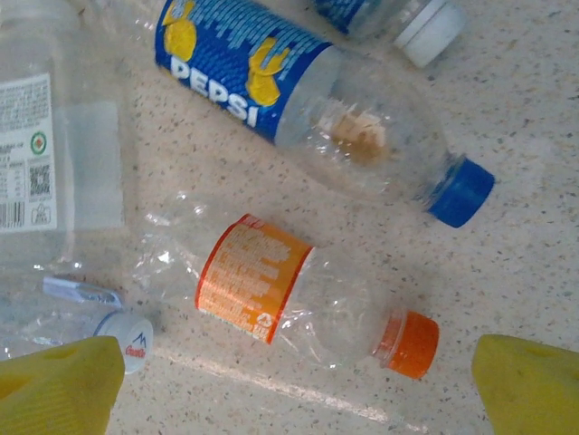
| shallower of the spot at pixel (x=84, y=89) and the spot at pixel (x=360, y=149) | the spot at pixel (x=360, y=149) |
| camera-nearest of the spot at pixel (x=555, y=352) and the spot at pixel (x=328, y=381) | the spot at pixel (x=555, y=352) |
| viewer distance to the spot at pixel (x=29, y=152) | 19.3 cm |
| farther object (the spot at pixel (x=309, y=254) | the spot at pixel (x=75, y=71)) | the spot at pixel (x=75, y=71) |
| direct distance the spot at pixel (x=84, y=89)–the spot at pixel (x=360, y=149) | 16.6 cm |
